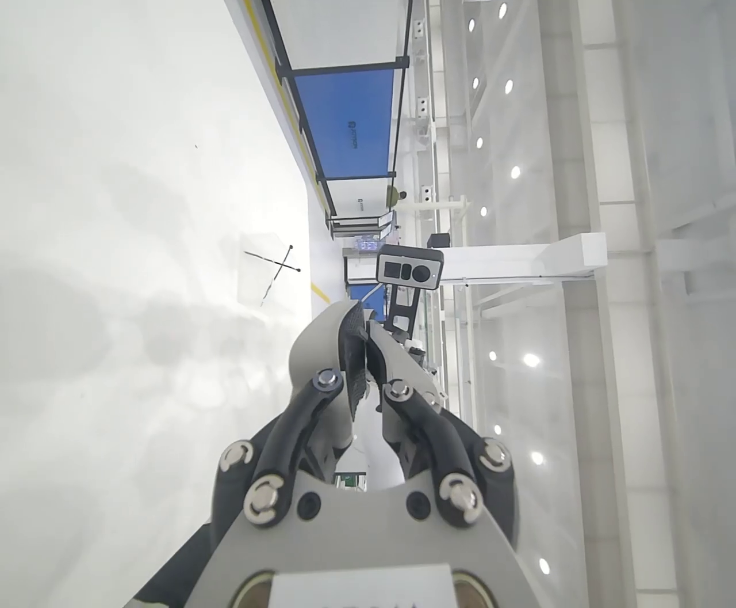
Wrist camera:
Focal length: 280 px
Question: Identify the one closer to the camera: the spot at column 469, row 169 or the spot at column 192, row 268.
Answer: The spot at column 192, row 268.

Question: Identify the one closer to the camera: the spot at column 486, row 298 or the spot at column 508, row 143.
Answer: The spot at column 508, row 143.

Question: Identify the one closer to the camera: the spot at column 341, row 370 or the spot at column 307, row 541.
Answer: The spot at column 307, row 541.

